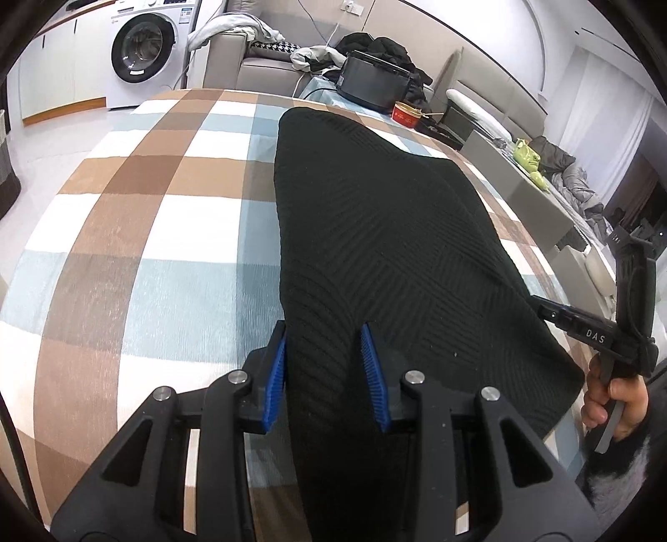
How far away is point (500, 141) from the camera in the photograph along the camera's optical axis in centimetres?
87.1

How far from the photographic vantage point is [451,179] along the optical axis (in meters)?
0.316

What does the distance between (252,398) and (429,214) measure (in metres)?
0.218

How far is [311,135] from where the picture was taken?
8.80 inches

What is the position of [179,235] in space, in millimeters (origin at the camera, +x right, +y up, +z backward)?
(-104, 19, -157)

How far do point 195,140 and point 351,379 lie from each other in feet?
0.917

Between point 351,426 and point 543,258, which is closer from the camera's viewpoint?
point 351,426

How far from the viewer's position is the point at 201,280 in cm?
14.3

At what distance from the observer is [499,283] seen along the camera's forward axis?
21.3 cm

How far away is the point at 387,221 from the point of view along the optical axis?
196mm

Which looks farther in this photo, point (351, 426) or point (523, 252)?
point (523, 252)

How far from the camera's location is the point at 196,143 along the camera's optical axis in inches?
9.16

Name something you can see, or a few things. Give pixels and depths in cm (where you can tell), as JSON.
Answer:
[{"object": "red bowl", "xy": [407, 114], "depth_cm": 87.2}, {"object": "checked table cover", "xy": [146, 217], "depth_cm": 15.7}, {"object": "black pot", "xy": [371, 86], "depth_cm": 83.3}, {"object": "washing machine", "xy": [142, 54]}, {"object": "black knit garment", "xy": [375, 234], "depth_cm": 18.0}]

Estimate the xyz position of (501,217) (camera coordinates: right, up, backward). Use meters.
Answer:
(0.313, 0.083, -0.380)

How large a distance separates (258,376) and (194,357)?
0.060 metres

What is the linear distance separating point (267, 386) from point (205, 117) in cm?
34.8

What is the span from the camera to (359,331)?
0.425 feet

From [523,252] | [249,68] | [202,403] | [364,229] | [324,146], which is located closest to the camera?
[202,403]
